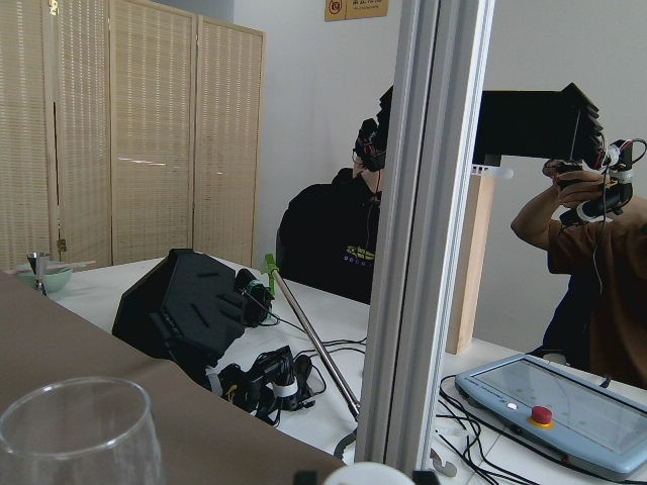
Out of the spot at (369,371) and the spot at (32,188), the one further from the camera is the spot at (32,188).
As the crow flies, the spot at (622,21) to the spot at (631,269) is 119cm.
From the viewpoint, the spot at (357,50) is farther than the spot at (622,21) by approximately 71cm.
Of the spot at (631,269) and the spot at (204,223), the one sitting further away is the spot at (204,223).
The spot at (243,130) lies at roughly 244cm from the camera.
